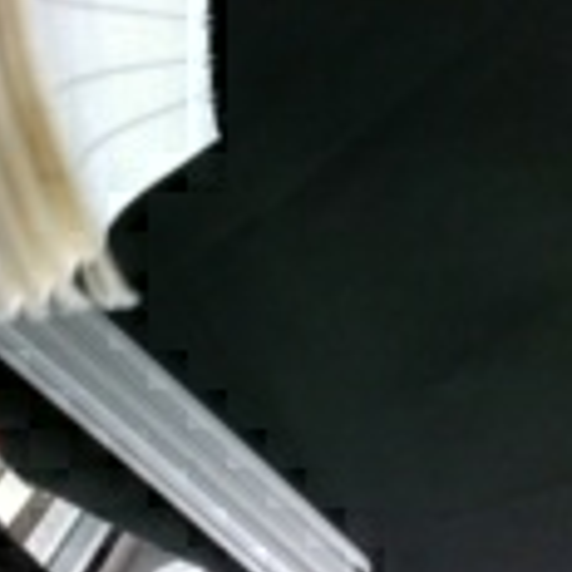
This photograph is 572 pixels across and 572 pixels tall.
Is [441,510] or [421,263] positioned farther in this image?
[441,510]

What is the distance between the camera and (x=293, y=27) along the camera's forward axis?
478 millimetres

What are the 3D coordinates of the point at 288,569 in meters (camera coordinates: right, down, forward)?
(0.002, 0.177, 0.461)

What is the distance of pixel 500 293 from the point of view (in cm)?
54.3

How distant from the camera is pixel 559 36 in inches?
16.93

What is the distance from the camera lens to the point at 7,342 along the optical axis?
0.405 meters

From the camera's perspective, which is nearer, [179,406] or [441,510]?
[179,406]

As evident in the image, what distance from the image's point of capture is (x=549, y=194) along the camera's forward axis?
48.5 centimetres

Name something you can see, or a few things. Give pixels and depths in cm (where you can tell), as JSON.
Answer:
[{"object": "cream band", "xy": [27, 155]}, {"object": "pale metal rail", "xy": [175, 451], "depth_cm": 43.5}]

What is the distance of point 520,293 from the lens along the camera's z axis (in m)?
0.538

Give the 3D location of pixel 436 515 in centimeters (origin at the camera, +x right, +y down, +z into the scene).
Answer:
(14.4, 22.0, 70.7)

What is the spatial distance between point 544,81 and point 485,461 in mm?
342

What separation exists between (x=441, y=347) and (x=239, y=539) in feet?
0.765

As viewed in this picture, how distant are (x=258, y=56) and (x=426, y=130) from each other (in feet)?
0.392

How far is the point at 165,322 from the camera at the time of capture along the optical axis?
67.6 centimetres

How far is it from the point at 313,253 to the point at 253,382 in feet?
0.539

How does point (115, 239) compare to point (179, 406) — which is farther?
point (115, 239)

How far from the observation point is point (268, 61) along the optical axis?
49.7cm
